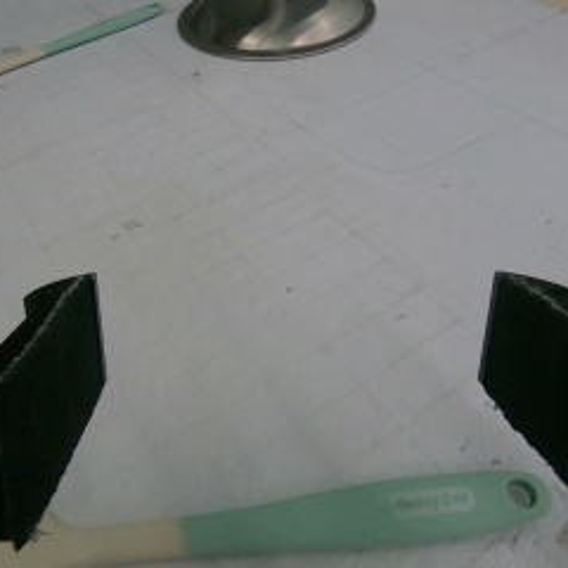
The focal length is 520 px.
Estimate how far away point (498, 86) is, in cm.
29.8
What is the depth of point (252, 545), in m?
0.142
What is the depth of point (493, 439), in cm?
16.1
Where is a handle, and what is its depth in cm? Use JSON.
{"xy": [415, 512], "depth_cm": 14.2}
